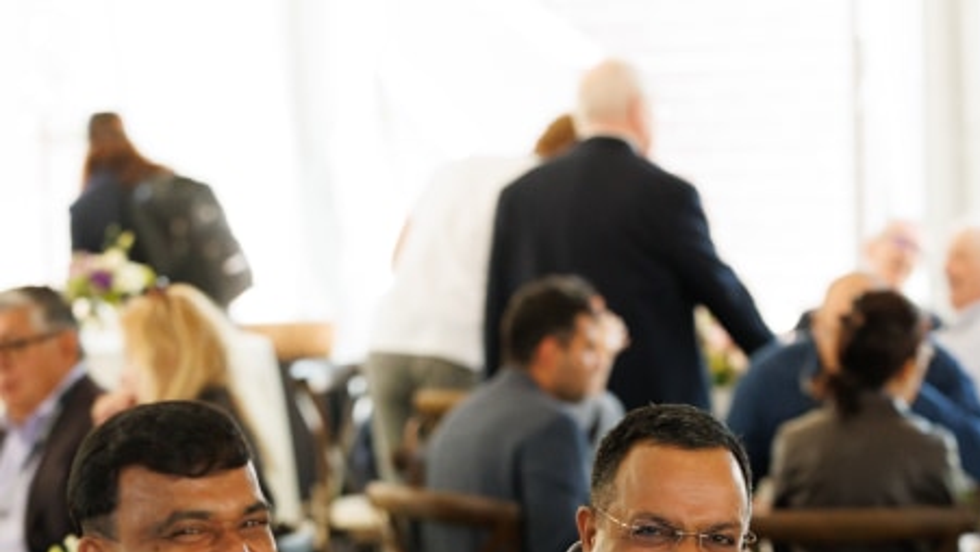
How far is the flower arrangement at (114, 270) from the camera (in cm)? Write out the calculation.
Edges: (75, 315), (149, 266)
Actual size ≈ 26.6 cm
Apparent size = √((149 − 75)² + (315 − 266)²) = 89 px
Focal length ≈ 4600 px
Depth = focal length × actual size ÷ apparent size = 4600 × 26.6 ÷ 89 = 1374.8 cm
